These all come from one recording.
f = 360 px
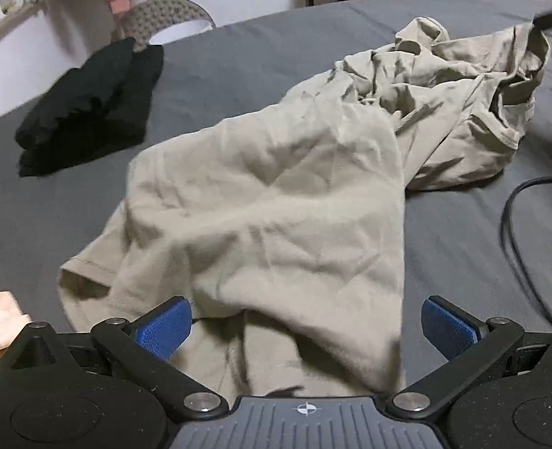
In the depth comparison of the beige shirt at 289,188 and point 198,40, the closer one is the beige shirt at 289,188.
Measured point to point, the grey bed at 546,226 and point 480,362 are 185 millimeters apart.
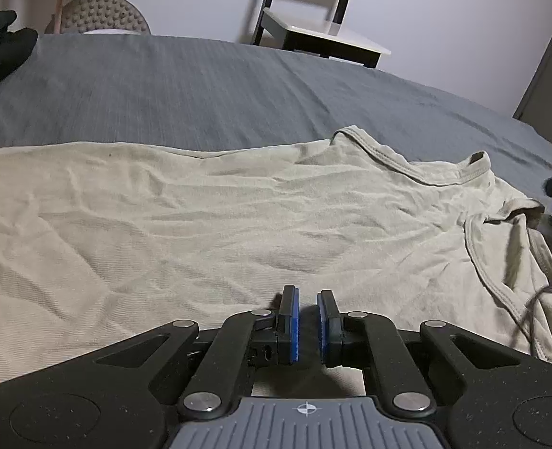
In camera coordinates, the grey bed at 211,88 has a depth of 318 millimeters.
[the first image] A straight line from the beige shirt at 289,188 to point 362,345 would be 86 millimeters long.
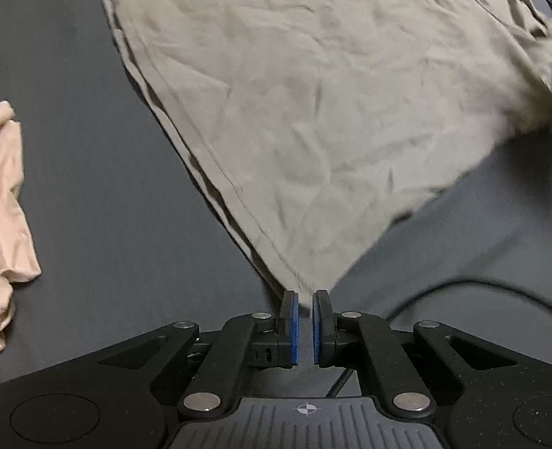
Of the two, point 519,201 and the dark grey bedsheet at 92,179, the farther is point 519,201.
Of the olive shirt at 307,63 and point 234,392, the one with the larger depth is the olive shirt at 307,63.
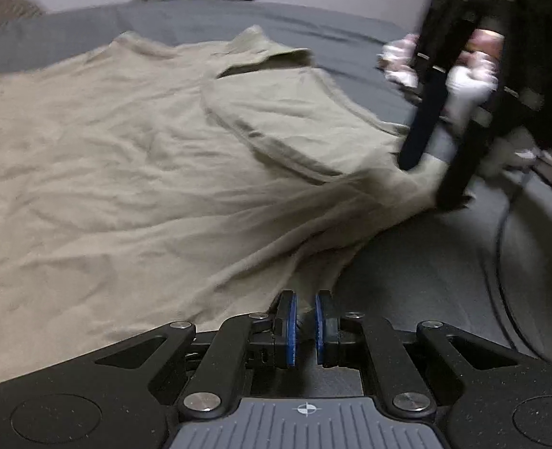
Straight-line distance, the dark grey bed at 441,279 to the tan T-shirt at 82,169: 252 millimeters.
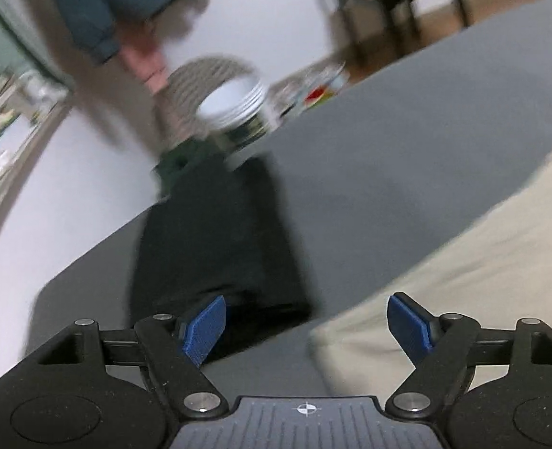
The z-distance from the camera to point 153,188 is 1332 millimeters.
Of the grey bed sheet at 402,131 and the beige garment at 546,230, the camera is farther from the grey bed sheet.
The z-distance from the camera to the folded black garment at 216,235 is 302 millimeters.
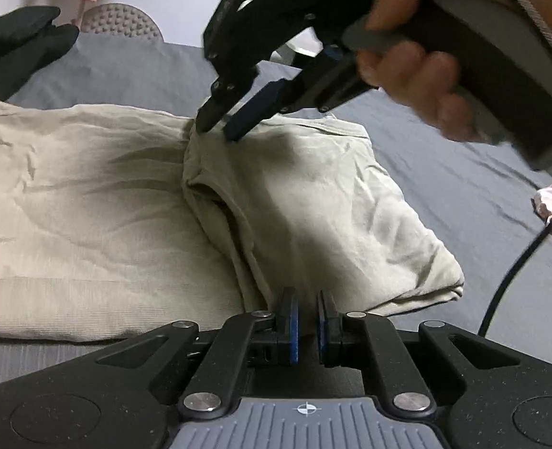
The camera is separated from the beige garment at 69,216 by 157 millimeters.
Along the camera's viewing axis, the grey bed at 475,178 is 413 millimeters out.
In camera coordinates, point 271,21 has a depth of 150 millimeters.
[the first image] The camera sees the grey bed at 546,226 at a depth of 191 millimeters.
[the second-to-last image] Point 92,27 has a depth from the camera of 754 millimeters.
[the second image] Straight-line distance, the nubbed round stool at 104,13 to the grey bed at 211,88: 1288 millimeters.
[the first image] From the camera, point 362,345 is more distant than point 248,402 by 88 millimeters.
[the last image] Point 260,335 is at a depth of 100 millimeters.
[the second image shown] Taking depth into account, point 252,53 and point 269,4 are 1099 millimeters apart.
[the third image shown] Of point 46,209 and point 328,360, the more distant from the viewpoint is point 46,209.
